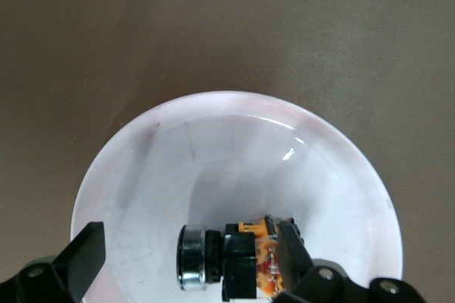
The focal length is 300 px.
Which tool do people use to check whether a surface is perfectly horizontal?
A spirit level
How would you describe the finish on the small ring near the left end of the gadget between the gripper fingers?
Shiny, silvery metal
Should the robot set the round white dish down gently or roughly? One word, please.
Gently
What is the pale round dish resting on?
A brownish-grey surface
my fingertips and the spot seen at (241,266): how far apart? Tell me briefly.
approx 3.1 centimeters
